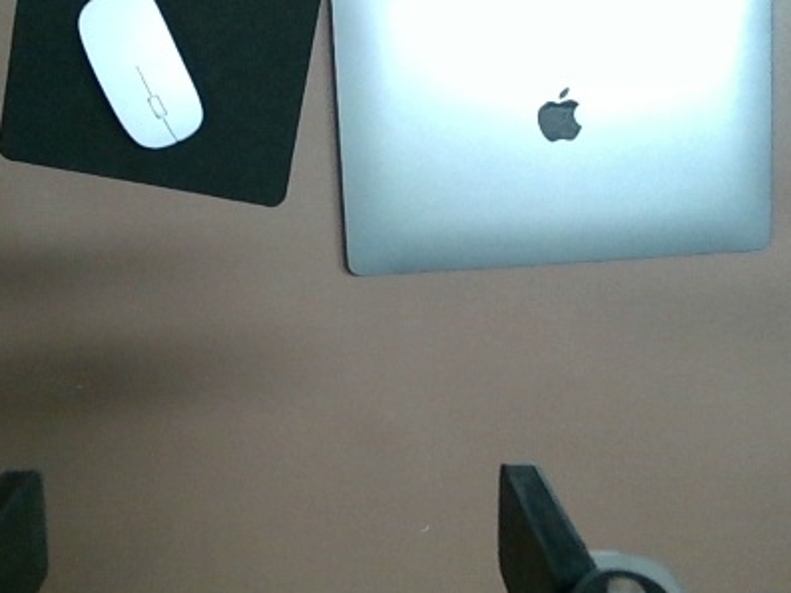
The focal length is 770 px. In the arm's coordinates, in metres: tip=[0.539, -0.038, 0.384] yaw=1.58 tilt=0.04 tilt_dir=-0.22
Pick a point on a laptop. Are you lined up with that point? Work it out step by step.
Laptop: at (550, 110)
Where the gripper would land: (316, 209)
Gap right in the picture ≈ 0.164 m
Gap up in the picture ≈ 0.065 m
Picture right, in the arm's axes = (cos(yaw), sin(yaw)) = (cos(1.58), sin(1.58)) = (-0.009, 1.000)
Picture up, in the arm's axes = (-sin(yaw), cos(yaw)) = (-1.000, -0.009)
Move = gap right · picture right + gap up · picture up = 0.164 · (-0.009, 1.000) + 0.065 · (-1.000, -0.009) = (-0.066, 0.163) m
New position = tip + move = (0.539, -0.038) + (-0.066, 0.163) = (0.473, 0.125) m
Distance to move = √((-0.066)² + 0.163²) = 0.176 m
Lined up (within 0.02 m)? 0.176 ≥ 0.02, so no
